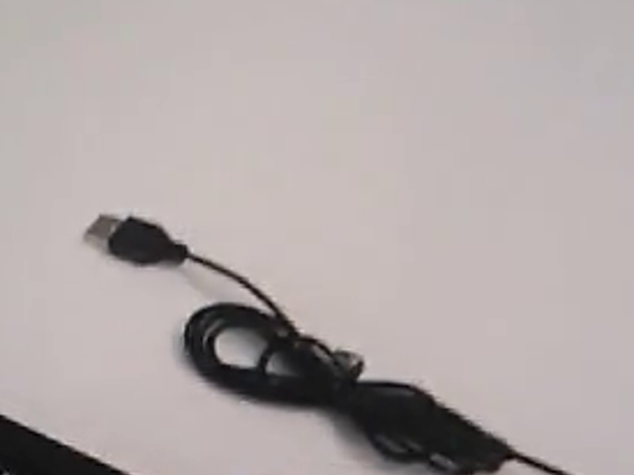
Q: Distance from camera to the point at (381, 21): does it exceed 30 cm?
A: Yes.
